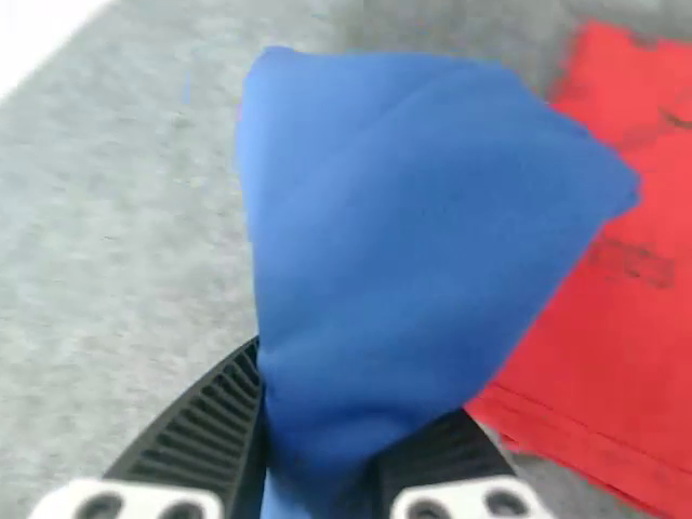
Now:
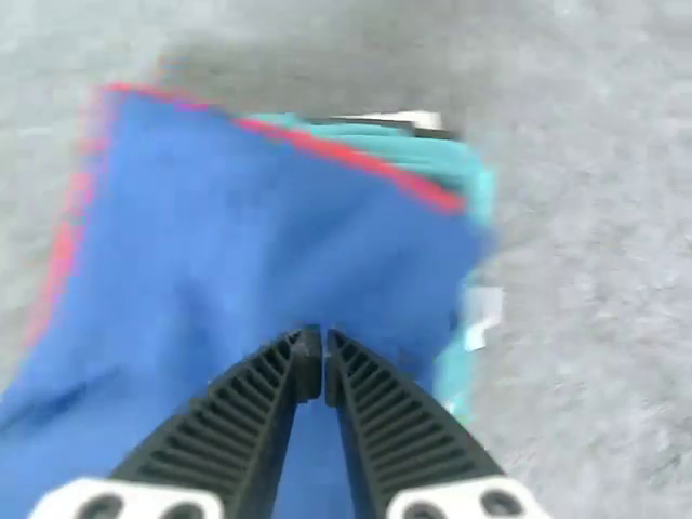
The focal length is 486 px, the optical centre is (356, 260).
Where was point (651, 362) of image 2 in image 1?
out of view
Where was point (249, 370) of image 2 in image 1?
on the gripper
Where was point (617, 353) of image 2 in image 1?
out of view
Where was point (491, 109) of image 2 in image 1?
out of view
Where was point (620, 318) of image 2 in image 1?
out of view
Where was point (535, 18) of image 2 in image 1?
out of view
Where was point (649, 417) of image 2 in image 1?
out of view
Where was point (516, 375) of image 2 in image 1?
out of view
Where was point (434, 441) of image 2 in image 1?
on the gripper
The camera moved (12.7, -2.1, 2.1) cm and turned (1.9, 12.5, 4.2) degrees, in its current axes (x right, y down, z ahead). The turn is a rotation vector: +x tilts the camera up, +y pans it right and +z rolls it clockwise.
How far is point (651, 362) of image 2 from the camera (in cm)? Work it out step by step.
Same point in image 1: out of view, so can't triangulate
Estimated depth ≈ 23.3 cm
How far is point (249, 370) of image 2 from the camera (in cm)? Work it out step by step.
Same point in image 1: it moves with the camera, so can't triangulate
Estimated depth ≈ 11.0 cm
